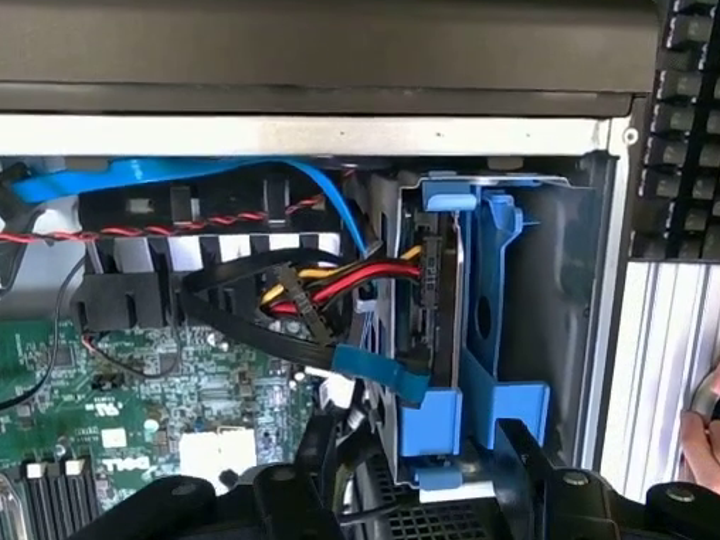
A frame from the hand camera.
Determine whether the disk at column 434, row 305 is located at a distance greater than 10 centimetres from the camera.

Yes

Determine whether pixel column 445, row 146 is located at a distance greater than 12 centimetres from the camera.

Yes

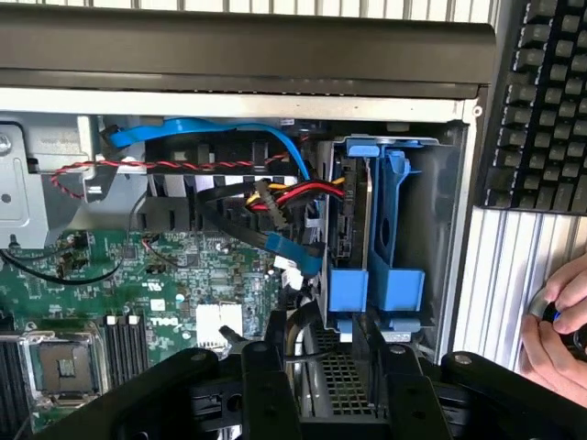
Determine whether the keyboard at column 542, row 102 is located at a distance greater than 70 centimetres from the camera.

No

Determine whether the disk at column 367, row 224 is located at a distance greater than 38 centimetres from the camera.

No

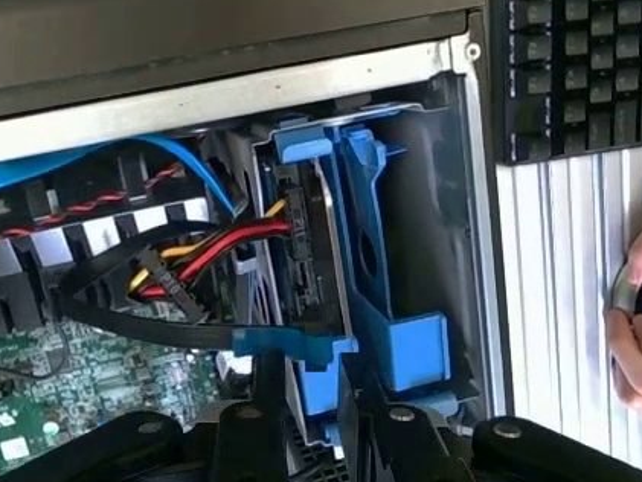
Determine whether pixel column 339, row 215 is located at a distance greater than 35 centimetres from the camera.

No

Determine whether the disk at column 307, row 234 is located at a distance greater than 10 centimetres from the camera.

Yes

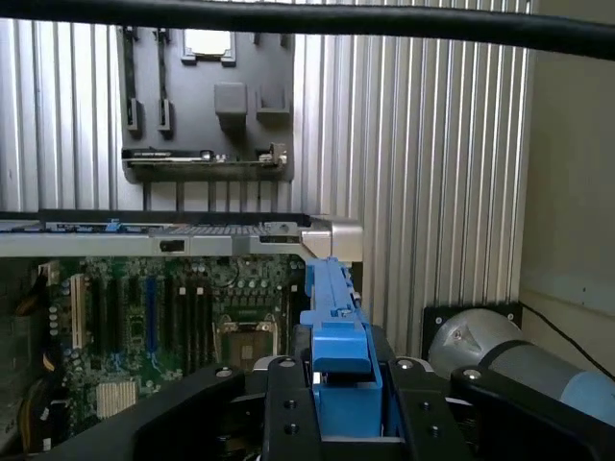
Determine whether pixel column 73, row 72 is located at a distance greater than 70 centimetres from the camera.

No

Determine whether pixel column 210, row 178 is located at a distance greater than 100 centimetres from the camera.

No

